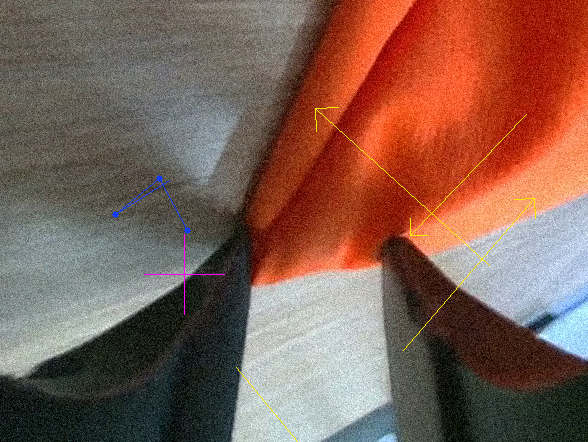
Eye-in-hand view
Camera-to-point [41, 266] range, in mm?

approximately 115 millimetres

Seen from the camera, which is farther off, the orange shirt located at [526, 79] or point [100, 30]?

the orange shirt located at [526, 79]

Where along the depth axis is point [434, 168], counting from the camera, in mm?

approximately 129 millimetres

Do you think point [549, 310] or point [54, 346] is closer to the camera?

point [54, 346]

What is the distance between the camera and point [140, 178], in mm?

approximately 111 millimetres

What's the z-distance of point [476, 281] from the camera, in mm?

approximately 337 millimetres

